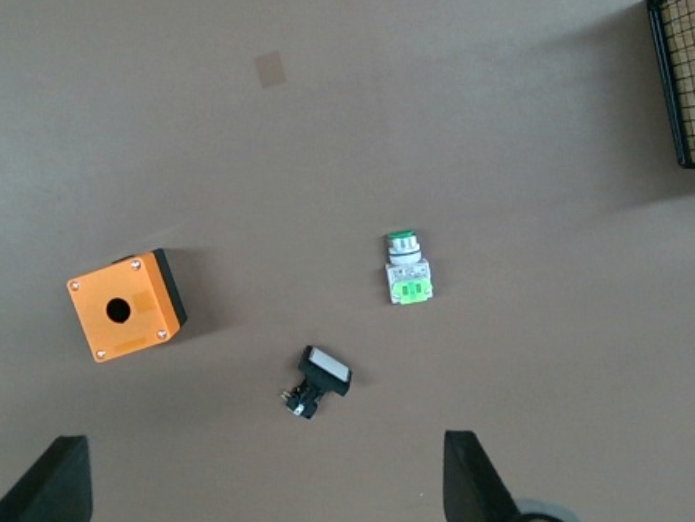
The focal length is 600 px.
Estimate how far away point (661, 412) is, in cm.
57.0
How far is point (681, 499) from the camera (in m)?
0.577
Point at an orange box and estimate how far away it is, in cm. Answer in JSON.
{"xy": [129, 307], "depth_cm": 52.3}
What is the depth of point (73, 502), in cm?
14.0
